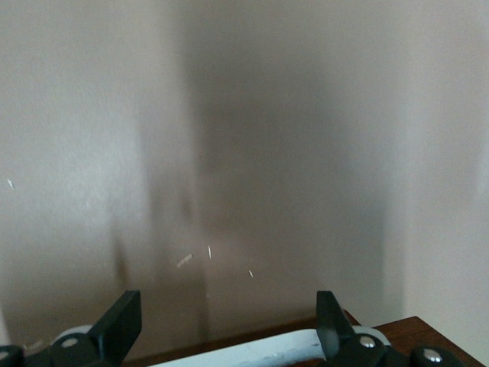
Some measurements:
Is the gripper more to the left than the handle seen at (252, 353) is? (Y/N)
Y
